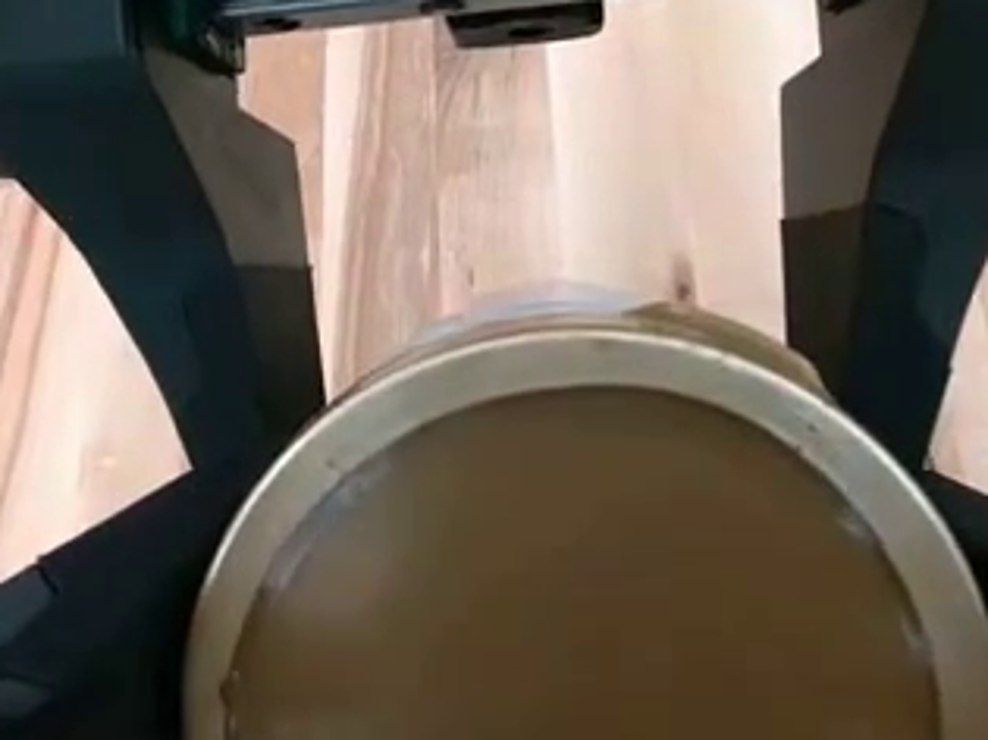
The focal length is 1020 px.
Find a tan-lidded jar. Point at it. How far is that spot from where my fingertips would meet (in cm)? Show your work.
Where the fingertips would meet: at (572, 490), depth ≈ 10.9 cm
Tan-lidded jar: at (591, 638), depth ≈ 7.2 cm
Ahead = object depth − fingertip depth = 7.2 − 10.9 = -3.7 cm
Right of the fingertips ≈ -0.2 cm
Down from the fingertips ≈ 0.4 cm
Total distance = √(ahead² + right² + down²) = √((-3.7)² + (-0.2)² + 0.4²) = 3.7 cm
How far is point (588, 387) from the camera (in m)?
0.070
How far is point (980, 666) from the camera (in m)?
0.071
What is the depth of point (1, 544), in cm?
35.3
